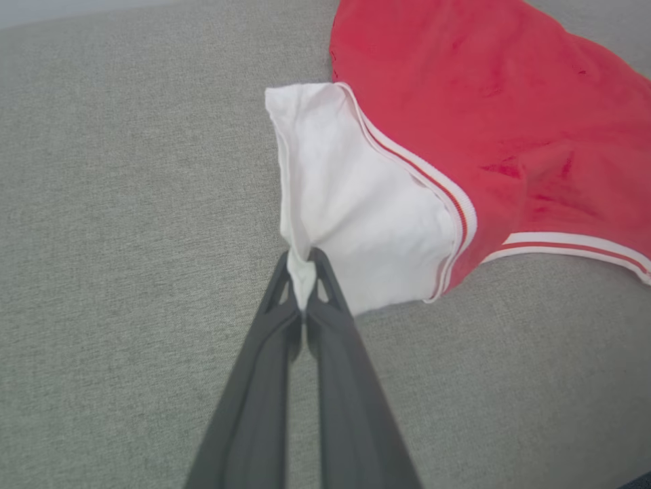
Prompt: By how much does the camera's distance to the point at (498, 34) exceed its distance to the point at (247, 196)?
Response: Just about 85 millimeters.

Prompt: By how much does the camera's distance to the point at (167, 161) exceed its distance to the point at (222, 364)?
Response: Just about 44 millimeters.

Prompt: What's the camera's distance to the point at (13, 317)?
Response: Somewhere near 187 millimeters.

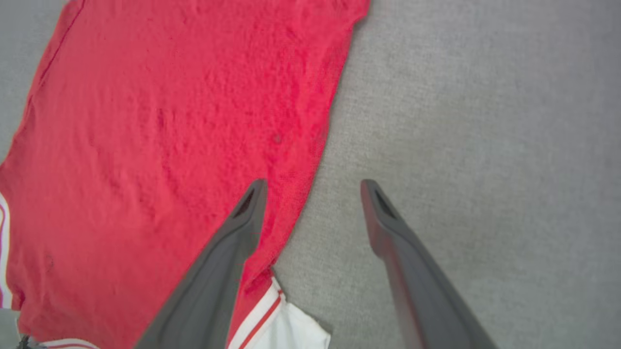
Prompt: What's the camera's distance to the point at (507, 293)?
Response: Somewhere near 168 millimeters.

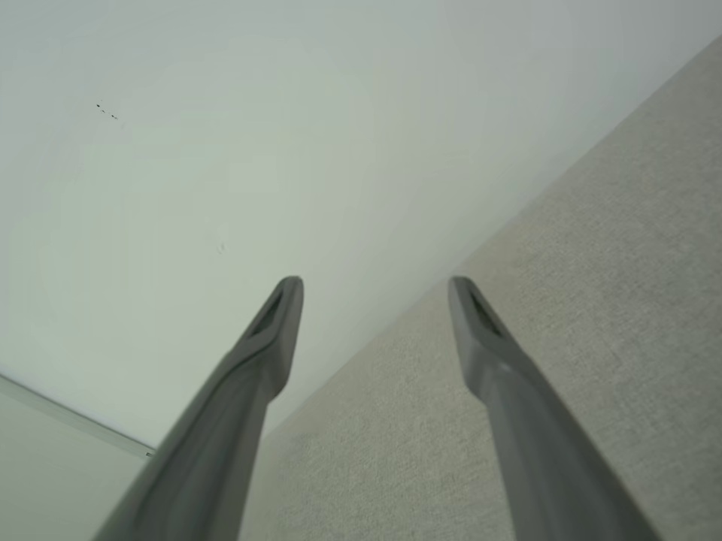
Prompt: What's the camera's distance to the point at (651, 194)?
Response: Somewhere near 253 millimeters.

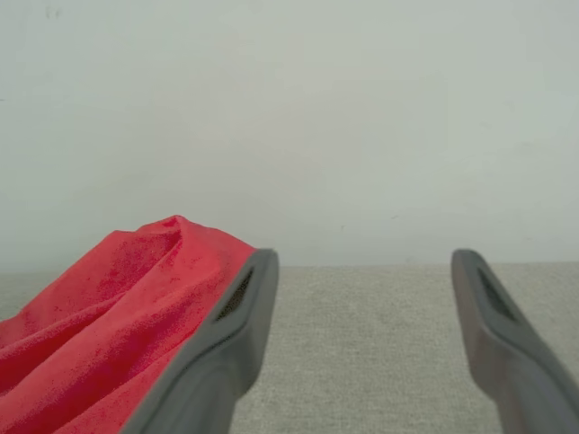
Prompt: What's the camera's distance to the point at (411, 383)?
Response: Somewhere near 254 millimeters.

